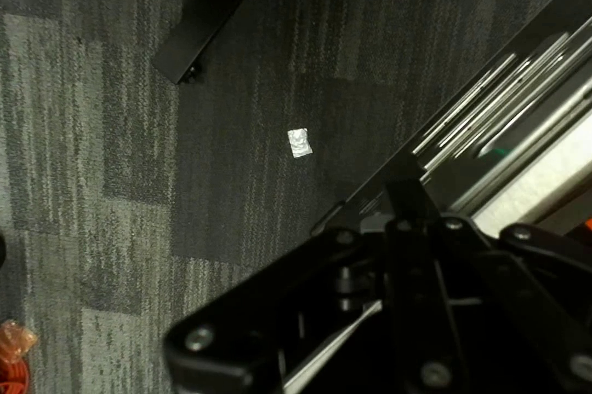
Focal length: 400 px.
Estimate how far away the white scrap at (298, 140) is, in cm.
95.7
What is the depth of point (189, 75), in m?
0.933
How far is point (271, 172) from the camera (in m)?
1.014
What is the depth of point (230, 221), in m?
1.055
